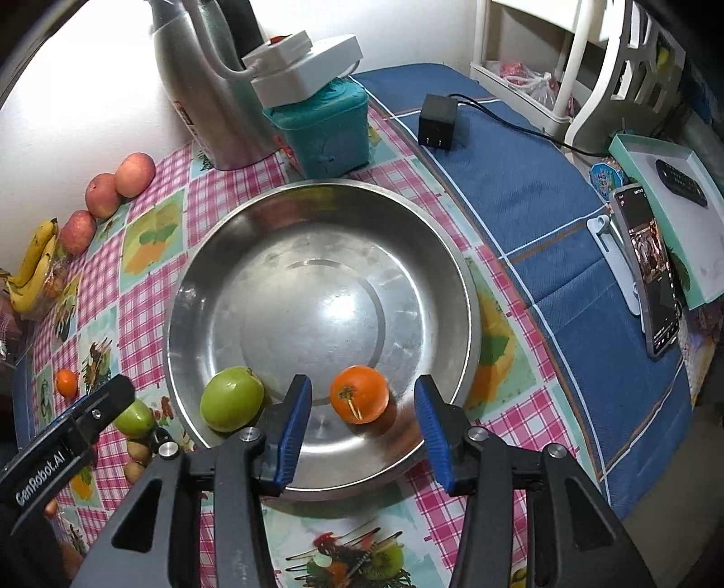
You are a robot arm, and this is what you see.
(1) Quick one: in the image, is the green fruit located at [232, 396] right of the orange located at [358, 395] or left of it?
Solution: Left
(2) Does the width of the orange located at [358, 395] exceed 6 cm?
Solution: No
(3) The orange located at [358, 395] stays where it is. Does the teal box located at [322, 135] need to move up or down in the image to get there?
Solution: Down
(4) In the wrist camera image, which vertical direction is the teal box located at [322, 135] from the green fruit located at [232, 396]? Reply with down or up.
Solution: Up
